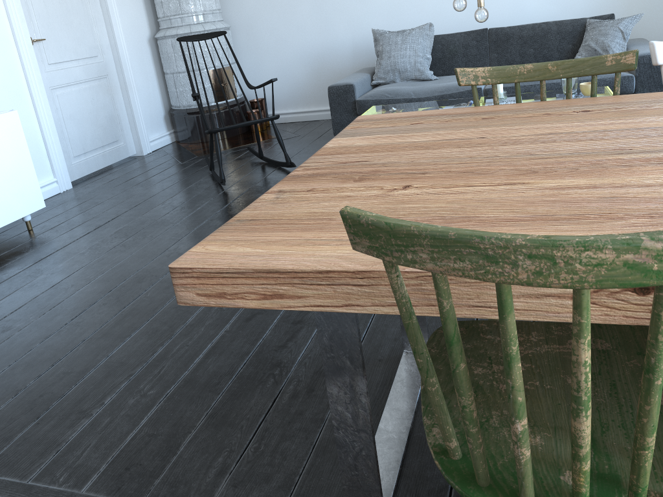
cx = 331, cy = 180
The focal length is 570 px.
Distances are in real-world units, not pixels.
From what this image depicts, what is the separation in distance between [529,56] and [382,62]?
3.84 ft

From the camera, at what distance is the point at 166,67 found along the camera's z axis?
17.8 feet

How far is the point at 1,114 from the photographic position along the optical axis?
3.27 metres

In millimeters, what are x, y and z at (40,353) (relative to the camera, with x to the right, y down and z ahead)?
(-1050, 623, 2058)

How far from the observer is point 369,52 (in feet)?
17.7

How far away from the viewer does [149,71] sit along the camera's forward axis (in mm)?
5432

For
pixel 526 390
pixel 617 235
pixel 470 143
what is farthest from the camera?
pixel 470 143

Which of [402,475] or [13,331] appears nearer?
[402,475]

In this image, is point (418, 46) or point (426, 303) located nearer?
point (426, 303)

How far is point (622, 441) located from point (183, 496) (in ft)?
3.33

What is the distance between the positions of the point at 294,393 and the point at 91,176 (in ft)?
12.1

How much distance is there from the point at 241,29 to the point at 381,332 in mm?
4489

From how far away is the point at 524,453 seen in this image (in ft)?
2.05

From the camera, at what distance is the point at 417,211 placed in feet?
2.89

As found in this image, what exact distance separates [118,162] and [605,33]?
4.13 m

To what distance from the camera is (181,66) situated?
5.31 metres

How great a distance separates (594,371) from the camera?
2.88ft

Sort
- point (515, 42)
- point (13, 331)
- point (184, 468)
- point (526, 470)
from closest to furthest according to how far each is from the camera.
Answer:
point (526, 470)
point (184, 468)
point (13, 331)
point (515, 42)

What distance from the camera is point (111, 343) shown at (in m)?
2.05

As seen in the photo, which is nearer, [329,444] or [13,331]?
[329,444]

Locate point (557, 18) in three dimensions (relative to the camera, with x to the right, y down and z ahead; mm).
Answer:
(1908, -1372, 4821)

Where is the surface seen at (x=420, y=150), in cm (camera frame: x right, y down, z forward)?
(19, -7, 124)

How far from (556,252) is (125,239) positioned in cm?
294
